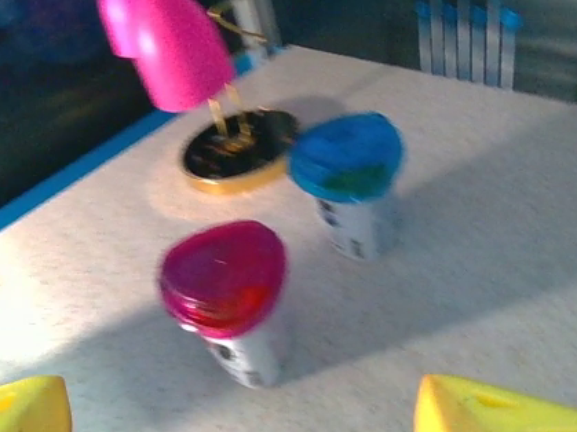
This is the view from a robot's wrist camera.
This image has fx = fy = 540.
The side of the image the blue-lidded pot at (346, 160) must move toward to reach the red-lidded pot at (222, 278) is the left.
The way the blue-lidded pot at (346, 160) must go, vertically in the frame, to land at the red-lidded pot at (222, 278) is down.
